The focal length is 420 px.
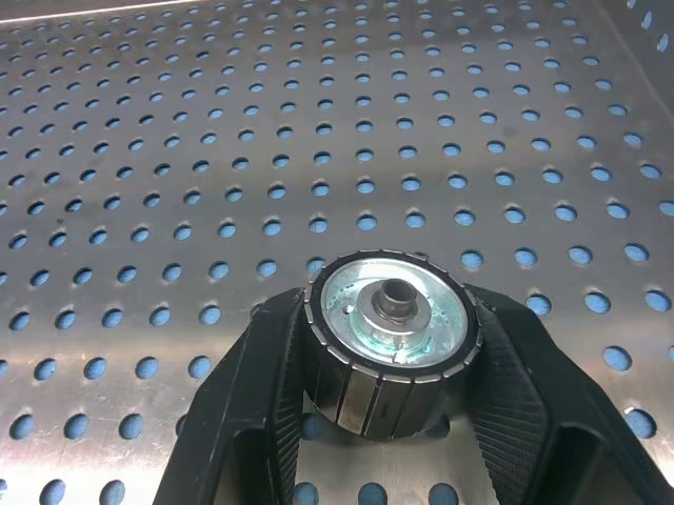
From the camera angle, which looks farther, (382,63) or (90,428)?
(382,63)

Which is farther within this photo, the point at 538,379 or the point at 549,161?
the point at 549,161

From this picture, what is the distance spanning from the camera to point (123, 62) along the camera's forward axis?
220 millimetres

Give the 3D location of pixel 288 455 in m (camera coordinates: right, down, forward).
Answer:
(-0.007, 0.035, 0.070)

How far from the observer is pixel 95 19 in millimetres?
246

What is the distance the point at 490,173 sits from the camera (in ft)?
0.505

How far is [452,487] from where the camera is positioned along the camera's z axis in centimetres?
9.6

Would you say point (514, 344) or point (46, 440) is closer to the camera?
point (514, 344)

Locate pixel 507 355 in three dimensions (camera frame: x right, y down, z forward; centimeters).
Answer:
(3.1, 1.8, 7.1)

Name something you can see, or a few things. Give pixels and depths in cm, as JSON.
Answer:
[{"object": "metal roller", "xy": [388, 337], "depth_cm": 7.9}]

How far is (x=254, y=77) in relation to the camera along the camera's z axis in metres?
0.202

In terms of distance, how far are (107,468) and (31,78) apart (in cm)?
21.3

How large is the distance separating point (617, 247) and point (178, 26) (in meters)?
0.240

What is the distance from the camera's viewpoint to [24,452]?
0.362ft

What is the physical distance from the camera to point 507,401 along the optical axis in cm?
7.0

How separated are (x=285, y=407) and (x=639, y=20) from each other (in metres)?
0.234

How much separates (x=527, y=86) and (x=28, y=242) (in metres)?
0.210

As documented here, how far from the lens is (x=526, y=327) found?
7.5 cm
